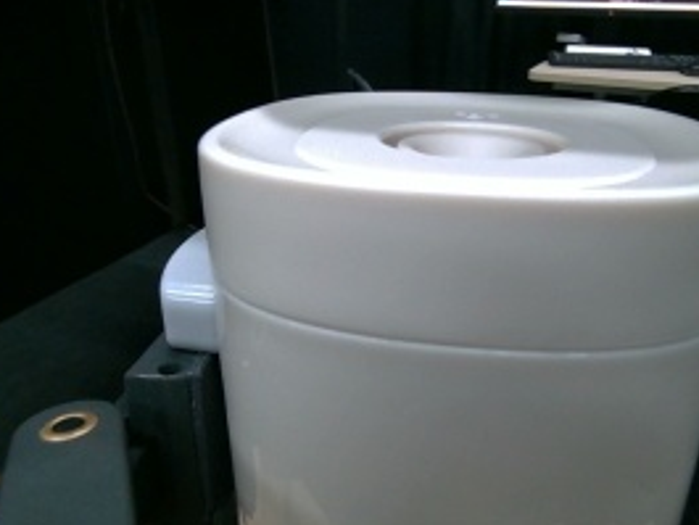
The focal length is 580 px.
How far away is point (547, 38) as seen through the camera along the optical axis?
1.583 meters

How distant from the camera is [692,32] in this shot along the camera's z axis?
142.9 cm

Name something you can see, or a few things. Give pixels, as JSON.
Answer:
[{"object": "white lidded canister", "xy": [481, 317]}]

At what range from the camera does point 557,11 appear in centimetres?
155.1

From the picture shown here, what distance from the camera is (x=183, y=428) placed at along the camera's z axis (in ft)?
0.251

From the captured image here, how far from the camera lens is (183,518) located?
0.082 m
